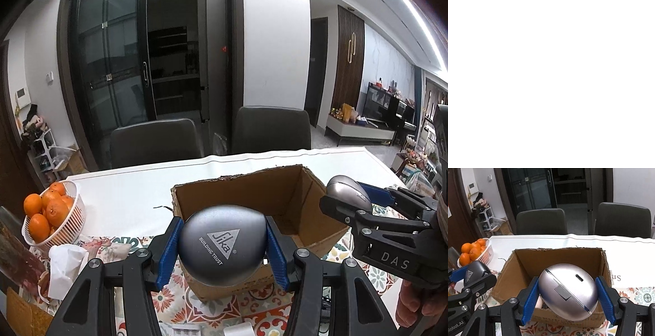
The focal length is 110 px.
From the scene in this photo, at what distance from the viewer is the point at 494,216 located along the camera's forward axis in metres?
1.764

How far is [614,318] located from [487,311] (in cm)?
9.0

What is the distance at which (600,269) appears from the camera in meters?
0.257

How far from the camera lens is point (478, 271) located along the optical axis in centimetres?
12.9

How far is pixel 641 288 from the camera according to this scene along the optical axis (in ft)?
0.849

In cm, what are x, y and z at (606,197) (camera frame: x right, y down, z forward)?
(65.4, -67.7, 114.8)

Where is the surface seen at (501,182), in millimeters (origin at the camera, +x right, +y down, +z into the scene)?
(-793, -1014, 1348)

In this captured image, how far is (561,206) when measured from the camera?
3.163 metres

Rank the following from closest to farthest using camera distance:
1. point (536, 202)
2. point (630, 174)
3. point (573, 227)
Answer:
point (630, 174), point (536, 202), point (573, 227)

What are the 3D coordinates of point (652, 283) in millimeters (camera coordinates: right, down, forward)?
(334, 112, 254)

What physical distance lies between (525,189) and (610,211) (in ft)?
4.200

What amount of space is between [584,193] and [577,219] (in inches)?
43.28

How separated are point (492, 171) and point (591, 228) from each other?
1832 mm

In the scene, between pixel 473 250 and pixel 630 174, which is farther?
pixel 630 174

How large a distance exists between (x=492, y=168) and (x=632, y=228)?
191.4 centimetres

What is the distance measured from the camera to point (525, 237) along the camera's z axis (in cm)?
66.3

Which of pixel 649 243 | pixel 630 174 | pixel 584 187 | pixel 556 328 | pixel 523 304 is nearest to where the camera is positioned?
pixel 523 304

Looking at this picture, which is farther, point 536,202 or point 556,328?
point 536,202

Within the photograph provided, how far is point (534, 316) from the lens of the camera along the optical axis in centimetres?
21.3

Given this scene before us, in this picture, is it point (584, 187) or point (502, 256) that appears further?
point (584, 187)

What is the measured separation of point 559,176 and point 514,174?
6.462 ft

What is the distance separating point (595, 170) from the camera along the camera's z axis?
1048 mm

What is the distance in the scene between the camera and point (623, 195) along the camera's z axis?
0.952 m
